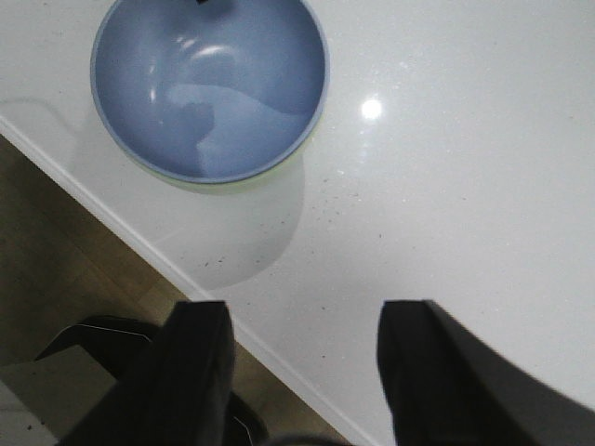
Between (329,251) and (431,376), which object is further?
(329,251)

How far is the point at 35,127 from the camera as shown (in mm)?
332

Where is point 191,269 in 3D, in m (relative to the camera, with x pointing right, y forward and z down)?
(-0.068, 0.299, 0.038)

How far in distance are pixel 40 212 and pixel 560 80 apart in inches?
43.55

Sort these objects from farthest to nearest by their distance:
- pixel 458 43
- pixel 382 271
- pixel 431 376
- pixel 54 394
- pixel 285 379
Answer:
1. pixel 54 394
2. pixel 458 43
3. pixel 382 271
4. pixel 285 379
5. pixel 431 376

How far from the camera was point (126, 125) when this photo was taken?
0.276 metres

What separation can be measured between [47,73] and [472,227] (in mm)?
328

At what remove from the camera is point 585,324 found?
0.290 metres

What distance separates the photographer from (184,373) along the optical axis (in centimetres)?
8.6

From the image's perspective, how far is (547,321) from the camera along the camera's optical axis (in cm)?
29.1

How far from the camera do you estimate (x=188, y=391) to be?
8.2 centimetres

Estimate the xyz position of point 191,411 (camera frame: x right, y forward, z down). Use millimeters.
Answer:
(-17, 78, 34)

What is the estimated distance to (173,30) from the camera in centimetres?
29.8

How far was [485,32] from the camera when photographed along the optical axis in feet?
1.200

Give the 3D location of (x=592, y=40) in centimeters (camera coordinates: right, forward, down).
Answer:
(23.6, 36.4, -13.6)

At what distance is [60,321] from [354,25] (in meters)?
0.943

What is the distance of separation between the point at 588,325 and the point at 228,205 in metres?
0.243

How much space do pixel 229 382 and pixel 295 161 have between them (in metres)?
0.231

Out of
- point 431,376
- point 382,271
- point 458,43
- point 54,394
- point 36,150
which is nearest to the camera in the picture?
point 431,376

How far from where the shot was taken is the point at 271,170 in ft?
0.846

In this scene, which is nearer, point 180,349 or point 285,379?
point 180,349

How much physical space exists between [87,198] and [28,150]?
2.33 inches
